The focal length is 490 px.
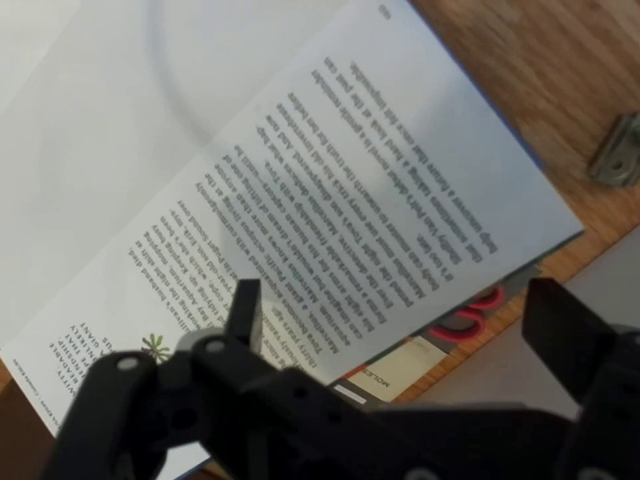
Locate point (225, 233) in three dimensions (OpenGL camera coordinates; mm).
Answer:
(-36, 2, -182)

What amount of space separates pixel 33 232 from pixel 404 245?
0.160 m

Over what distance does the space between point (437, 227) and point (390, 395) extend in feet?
0.642

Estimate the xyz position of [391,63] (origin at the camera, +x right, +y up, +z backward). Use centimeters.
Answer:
(2.2, 5.4, -15.1)

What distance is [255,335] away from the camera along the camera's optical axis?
0.134 meters

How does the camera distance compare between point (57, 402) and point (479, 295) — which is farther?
point (57, 402)

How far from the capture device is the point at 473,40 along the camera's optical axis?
21.6 centimetres

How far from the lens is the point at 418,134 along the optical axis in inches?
6.03

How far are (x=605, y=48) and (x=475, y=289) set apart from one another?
0.437 feet

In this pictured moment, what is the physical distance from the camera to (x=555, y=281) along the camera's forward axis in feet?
0.496

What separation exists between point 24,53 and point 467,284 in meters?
0.196

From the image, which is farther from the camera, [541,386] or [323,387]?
[541,386]

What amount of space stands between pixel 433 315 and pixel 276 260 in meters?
0.058

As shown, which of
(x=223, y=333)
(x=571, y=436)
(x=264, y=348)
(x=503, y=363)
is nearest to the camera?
(x=571, y=436)

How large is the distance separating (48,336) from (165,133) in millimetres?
111

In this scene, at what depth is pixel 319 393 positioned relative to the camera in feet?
0.300

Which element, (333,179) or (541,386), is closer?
(333,179)

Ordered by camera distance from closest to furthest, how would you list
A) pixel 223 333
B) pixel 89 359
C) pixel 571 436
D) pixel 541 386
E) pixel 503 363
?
pixel 571 436 < pixel 223 333 < pixel 89 359 < pixel 541 386 < pixel 503 363

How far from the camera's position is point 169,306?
195 mm

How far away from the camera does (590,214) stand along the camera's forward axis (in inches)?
10.07

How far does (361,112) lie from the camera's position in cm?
15.7

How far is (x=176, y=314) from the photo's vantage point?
7.66 inches

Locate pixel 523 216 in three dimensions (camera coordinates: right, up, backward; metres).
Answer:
(0.061, 0.007, -0.151)
